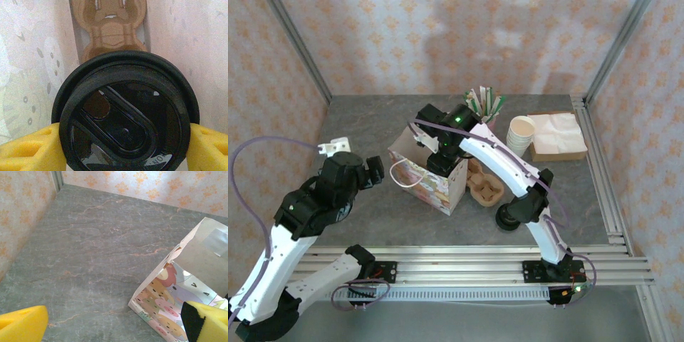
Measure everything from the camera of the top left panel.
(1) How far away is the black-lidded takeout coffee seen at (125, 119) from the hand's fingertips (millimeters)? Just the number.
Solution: 13
